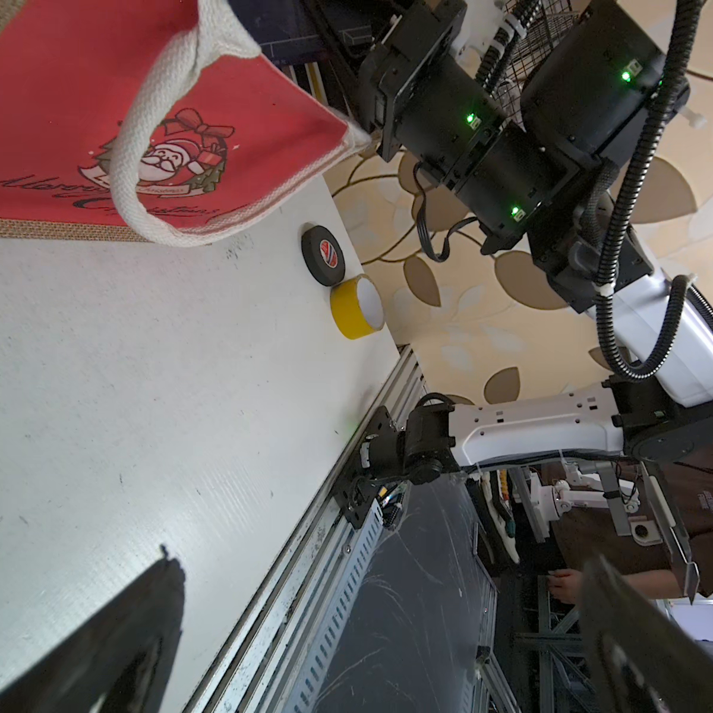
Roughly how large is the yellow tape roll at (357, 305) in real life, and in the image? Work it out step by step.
Actual size ≈ 8.5 cm
Edge pixels: (346, 280), (367, 334)
Size in the image = √((367 − 346)² + (334 − 280)²) = 58 px
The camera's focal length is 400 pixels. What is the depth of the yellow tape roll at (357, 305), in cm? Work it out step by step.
Depth = focal length × actual size / size in the image = 400 × 8.5 / 58 = 58.6 cm
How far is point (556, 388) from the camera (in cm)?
80.0
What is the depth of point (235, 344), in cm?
43.8
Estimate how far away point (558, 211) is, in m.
0.28
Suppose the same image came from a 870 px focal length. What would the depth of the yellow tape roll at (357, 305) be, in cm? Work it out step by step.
Depth = focal length × actual size / size in the image = 870 × 8.5 / 58 = 127.5 cm
